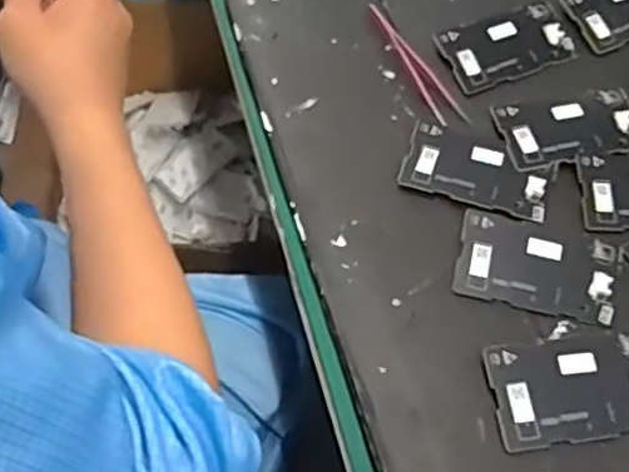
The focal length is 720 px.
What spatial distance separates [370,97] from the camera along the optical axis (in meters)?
0.51

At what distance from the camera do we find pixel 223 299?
627mm

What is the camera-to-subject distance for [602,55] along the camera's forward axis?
20.71 inches

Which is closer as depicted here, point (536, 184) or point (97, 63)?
point (97, 63)

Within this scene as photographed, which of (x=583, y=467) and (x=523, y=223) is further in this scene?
(x=523, y=223)

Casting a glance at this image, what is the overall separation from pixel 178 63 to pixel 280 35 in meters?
0.55

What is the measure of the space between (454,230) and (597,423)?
0.468 feet

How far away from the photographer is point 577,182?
0.47 m

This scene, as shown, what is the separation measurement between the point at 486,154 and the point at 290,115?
13.9cm

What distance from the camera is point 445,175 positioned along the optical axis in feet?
1.54

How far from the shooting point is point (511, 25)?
53.2 centimetres

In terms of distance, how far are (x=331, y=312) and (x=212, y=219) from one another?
0.54 m

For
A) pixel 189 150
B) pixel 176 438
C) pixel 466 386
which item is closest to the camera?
pixel 176 438

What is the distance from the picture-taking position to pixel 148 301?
40.0 cm

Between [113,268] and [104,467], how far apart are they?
0.402 feet

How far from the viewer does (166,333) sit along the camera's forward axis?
0.41 metres

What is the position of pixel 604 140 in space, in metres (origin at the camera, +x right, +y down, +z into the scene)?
(0.200, -0.066, 0.481)

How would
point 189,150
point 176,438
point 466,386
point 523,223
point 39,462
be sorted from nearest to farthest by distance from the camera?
point 39,462 < point 176,438 < point 466,386 < point 523,223 < point 189,150

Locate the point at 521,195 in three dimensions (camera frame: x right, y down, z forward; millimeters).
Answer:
(136, -26, 462)

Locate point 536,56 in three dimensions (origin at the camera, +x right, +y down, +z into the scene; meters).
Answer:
(0.166, -0.134, 0.524)

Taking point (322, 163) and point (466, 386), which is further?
point (322, 163)

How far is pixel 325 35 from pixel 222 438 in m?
0.32

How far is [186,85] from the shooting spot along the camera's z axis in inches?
41.96
